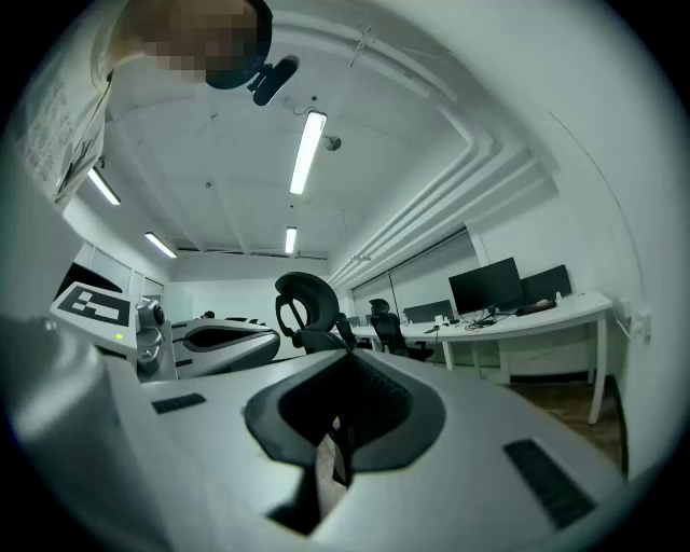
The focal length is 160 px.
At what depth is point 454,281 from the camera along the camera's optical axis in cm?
130.9

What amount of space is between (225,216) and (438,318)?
13.864 feet

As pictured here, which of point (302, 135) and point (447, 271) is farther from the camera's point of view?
point (447, 271)

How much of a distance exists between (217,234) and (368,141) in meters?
4.06

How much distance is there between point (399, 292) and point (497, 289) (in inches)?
70.59

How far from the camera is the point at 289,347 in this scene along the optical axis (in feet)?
13.20

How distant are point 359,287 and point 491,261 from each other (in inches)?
122.55

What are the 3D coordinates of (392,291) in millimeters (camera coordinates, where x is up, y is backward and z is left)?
(-373, -2975, -836)

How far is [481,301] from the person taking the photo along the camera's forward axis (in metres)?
1.15

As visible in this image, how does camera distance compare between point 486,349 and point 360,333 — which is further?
point 360,333

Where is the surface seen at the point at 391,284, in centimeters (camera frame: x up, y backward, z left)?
(-23.3, -299.9, -82.0)

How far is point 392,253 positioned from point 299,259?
339.3 cm

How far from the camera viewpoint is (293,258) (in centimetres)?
506.7

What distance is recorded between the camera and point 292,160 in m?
2.05

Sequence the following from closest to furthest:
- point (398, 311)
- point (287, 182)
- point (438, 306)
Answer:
point (438, 306), point (287, 182), point (398, 311)

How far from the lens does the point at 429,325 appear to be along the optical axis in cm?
173.7

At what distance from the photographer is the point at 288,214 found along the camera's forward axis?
323.1cm

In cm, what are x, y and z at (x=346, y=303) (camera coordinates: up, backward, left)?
(-88.9, -449.8, 4.6)

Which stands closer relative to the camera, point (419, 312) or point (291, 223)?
point (419, 312)

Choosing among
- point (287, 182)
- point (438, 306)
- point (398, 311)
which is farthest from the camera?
point (398, 311)

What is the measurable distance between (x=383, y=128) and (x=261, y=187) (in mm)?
2117

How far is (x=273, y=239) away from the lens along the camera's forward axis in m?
4.13

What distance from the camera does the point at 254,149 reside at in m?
1.75
